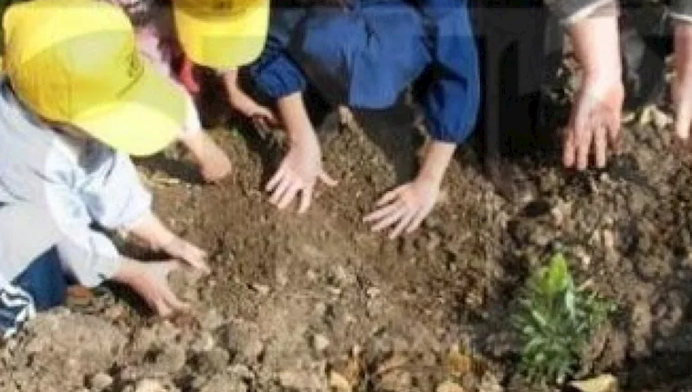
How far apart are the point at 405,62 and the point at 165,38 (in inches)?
21.1

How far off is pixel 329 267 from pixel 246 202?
10.5 inches

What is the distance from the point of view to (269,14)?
3.54 m

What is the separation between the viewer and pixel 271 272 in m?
3.55

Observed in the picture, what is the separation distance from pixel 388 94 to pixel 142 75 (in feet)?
2.37

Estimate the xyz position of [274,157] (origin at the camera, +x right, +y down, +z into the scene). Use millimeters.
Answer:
(-165, -88, 3825)

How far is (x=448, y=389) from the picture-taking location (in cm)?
328

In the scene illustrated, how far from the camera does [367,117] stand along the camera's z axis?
3904mm

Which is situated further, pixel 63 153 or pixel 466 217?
pixel 466 217

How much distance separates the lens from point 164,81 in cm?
315

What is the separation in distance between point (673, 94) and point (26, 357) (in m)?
1.42

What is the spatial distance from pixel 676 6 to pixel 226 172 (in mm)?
1056

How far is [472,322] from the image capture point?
3477 millimetres

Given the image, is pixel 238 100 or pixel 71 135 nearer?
pixel 71 135

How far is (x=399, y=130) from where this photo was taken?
3884mm

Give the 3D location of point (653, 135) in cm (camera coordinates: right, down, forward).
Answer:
(69, -14, 374)

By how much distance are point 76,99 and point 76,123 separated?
6cm

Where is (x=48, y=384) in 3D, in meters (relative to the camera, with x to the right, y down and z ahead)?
(-0.54, 0.34, 3.04)

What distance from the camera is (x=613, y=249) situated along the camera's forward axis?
3554 millimetres

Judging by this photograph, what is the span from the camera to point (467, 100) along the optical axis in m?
3.59

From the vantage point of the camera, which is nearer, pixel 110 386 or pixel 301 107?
pixel 110 386
